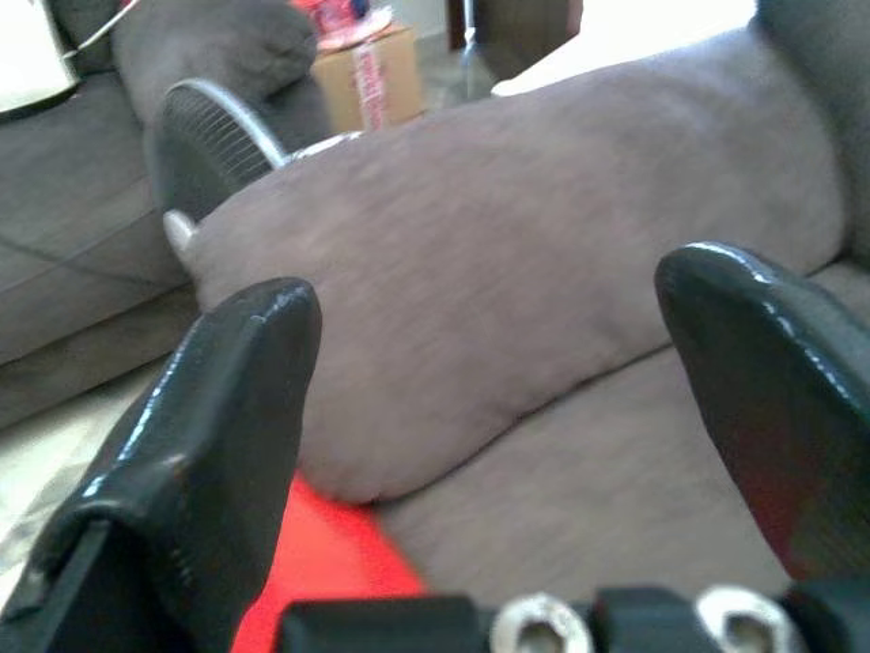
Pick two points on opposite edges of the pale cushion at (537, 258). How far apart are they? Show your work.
True span ≈ 25.1 cm
Edge pixels: (456, 111), (601, 373)
Apparent span = √((601 − 456)² + (373 − 111)²) = 299 px
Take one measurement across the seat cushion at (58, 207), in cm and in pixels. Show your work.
True span ≈ 34.4 cm
Edge pixels: (31, 117), (93, 323)
Apparent span = √((93 − 31)² + (323 − 117)²) = 215 px
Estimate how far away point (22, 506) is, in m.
0.903
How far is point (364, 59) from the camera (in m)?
1.060
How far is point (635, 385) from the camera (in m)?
0.432
